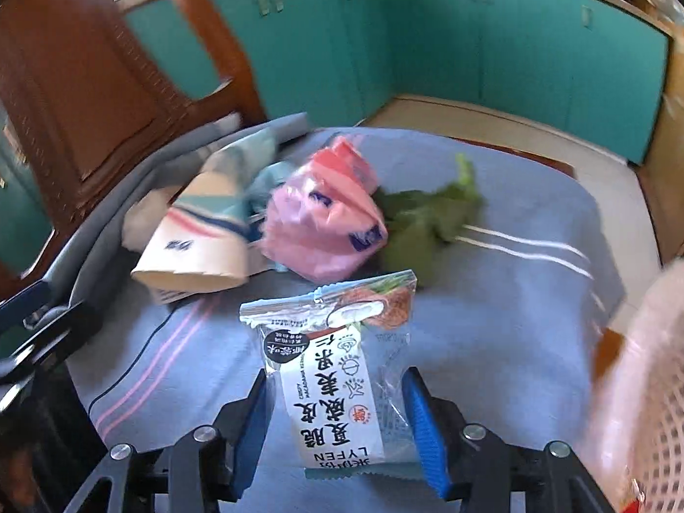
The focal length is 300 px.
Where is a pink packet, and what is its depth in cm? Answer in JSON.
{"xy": [325, 225], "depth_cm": 15.2}
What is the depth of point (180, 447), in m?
0.07
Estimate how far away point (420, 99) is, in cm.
124.6
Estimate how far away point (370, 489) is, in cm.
12.2
